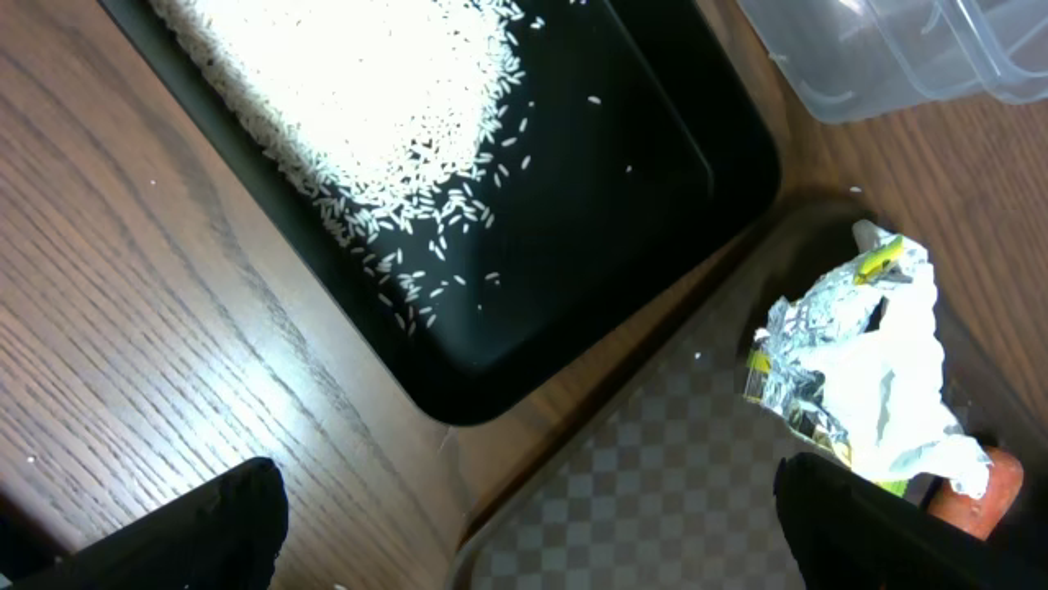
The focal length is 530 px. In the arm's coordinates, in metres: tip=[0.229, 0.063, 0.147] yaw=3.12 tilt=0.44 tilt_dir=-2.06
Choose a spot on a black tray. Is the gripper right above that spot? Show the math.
Black tray: pixel (606, 230)
Going straight down, the gripper lands at: (458, 346)
Error right in the picture ≈ 0.071 m
Error up in the picture ≈ 0.055 m
Picture right, in the arm's axes = (cos(yaw), sin(yaw)) = (cos(3.12), sin(3.12)) = (-1.000, 0.022)
Picture up, in the arm's axes = (-sin(yaw), cos(yaw)) = (-0.022, -1.000)
Move = error right · picture right + error up · picture up = 0.071 · (-1.000, 0.022) + 0.055 · (-0.022, -1.000) = (-0.072, -0.053) m
New position = tip + move = (0.229, 0.063) + (-0.072, -0.053) = (0.157, 0.010) m
Distance to move = √((-0.072)² + (-0.053)²) = 0.089 m
Lined up (within 0.02 m)? 0.089 ≥ 0.02, so no
